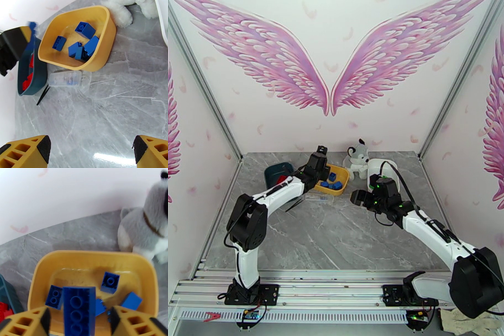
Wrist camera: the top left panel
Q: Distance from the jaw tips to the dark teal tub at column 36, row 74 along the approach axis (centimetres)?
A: 26.8
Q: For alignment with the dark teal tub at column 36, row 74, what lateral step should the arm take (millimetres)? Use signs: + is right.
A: -178
